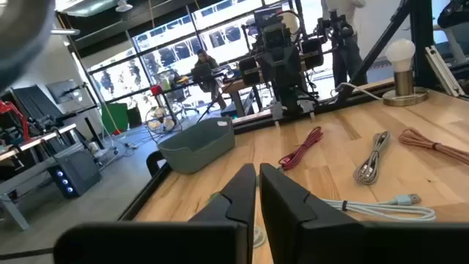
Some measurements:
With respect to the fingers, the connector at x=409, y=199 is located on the right.
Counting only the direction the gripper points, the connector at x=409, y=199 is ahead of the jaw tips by 6.5in.
